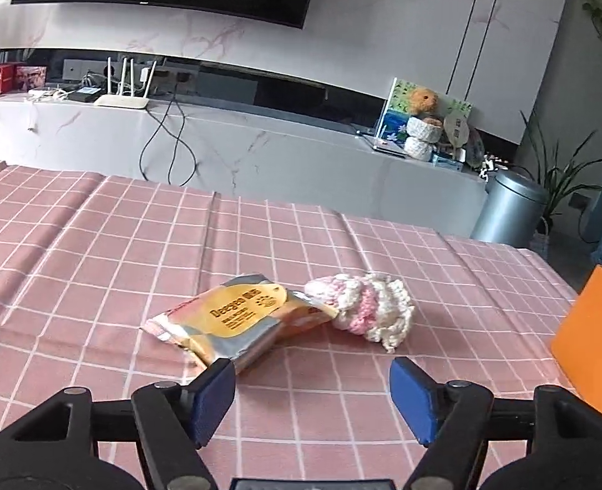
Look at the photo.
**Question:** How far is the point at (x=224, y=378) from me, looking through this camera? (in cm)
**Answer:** 11.8 cm from the camera.

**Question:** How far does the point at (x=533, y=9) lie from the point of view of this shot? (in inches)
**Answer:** 58.3 in.

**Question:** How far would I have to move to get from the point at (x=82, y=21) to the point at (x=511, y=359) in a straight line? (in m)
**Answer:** Somewhere around 1.792 m.

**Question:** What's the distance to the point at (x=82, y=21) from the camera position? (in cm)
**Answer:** 133.3 cm from the camera.

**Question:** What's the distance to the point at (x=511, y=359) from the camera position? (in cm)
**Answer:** Roughly 37.7 cm from the viewpoint.

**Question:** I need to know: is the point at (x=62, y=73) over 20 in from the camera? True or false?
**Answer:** true

